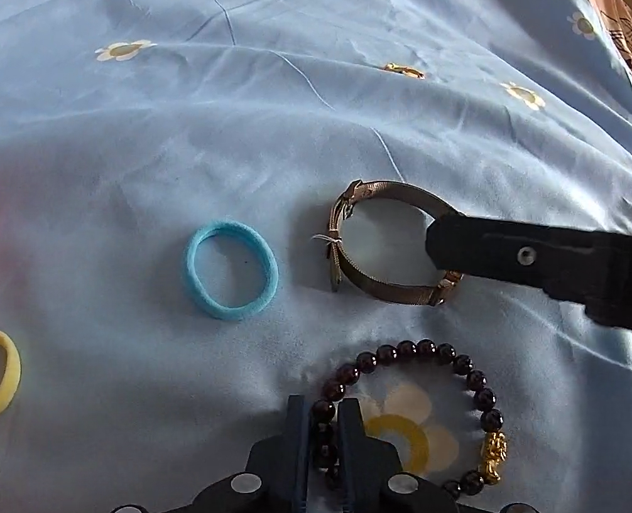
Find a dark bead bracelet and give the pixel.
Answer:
(427,348)

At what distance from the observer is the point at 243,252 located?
147mm

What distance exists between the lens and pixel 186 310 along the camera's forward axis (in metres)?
0.132

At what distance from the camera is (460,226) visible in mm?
119

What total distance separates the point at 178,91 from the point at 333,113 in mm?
93

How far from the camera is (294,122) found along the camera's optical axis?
0.622ft

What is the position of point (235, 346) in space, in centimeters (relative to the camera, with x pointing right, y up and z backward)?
(-2.7, -3.0, -12.6)

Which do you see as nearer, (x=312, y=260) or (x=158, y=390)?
(x=158, y=390)

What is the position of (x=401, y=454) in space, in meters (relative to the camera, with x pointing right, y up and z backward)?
(0.028, -0.063, -0.111)

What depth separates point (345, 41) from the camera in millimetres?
286

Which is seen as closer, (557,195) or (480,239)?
(480,239)

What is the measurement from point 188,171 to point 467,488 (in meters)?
0.169

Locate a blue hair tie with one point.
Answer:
[269, 274]

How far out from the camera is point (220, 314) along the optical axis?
0.423 feet

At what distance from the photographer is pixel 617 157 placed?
0.858 ft

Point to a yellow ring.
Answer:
[12, 370]

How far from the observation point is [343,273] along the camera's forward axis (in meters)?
0.149

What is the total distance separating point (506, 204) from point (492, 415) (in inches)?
4.54

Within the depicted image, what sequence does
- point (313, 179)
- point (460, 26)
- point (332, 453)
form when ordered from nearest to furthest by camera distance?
1. point (332, 453)
2. point (313, 179)
3. point (460, 26)

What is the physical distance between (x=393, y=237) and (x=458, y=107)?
4.77 inches
